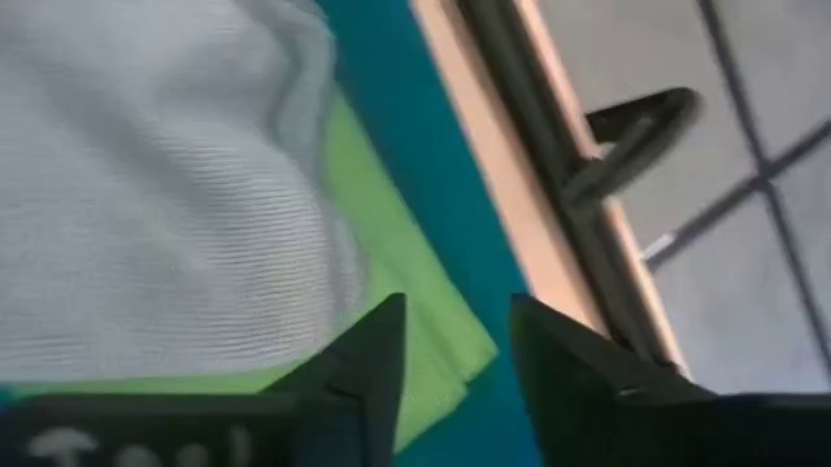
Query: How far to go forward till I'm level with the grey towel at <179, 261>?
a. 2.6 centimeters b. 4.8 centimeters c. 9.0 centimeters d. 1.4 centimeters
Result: b
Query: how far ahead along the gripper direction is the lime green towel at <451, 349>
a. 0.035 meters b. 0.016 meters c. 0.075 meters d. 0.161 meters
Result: c
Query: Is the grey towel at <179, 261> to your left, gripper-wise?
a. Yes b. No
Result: a
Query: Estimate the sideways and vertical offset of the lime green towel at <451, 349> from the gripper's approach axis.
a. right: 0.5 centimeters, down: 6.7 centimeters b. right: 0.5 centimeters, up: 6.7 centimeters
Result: a
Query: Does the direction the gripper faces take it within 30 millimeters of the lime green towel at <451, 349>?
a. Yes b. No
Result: b
